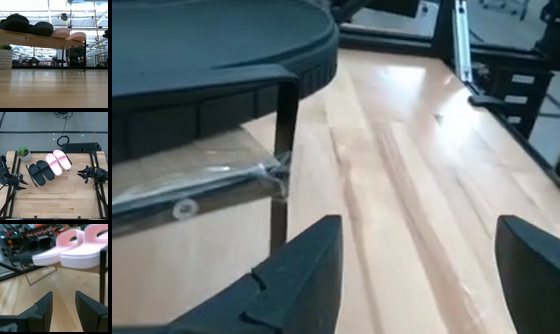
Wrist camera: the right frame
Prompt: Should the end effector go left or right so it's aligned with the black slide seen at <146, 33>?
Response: left

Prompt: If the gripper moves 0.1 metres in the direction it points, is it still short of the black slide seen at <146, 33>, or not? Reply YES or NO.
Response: NO

